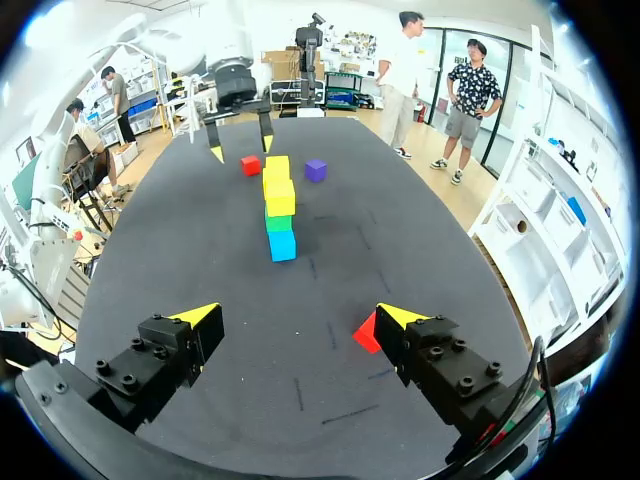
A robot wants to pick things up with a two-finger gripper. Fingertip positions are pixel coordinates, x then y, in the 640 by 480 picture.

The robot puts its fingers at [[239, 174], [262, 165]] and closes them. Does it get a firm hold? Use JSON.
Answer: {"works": true}

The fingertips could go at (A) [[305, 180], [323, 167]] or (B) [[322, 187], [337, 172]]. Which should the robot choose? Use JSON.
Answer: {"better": "A", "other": "misses"}

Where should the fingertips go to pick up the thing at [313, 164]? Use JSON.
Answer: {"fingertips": [[296, 171], [335, 177]]}

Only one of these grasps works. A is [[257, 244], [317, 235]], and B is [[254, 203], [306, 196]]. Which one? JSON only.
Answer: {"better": "B", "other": "misses"}

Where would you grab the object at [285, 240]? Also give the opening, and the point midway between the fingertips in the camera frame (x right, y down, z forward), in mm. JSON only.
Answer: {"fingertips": [[258, 200], [300, 195]], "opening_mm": 53, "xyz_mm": [-34, -45, 259]}

